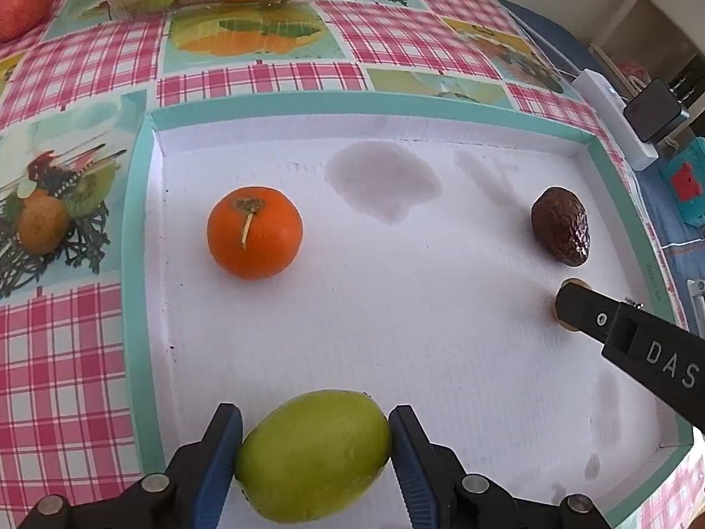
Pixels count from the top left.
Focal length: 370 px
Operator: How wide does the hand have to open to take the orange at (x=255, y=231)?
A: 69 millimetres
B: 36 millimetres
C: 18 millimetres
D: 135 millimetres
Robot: B
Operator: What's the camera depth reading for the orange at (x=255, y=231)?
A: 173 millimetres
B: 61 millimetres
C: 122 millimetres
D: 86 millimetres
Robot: C
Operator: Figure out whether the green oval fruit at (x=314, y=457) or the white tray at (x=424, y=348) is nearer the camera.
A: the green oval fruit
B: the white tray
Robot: A
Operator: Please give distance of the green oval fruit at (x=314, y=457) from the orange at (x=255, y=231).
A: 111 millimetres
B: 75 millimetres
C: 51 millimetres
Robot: B
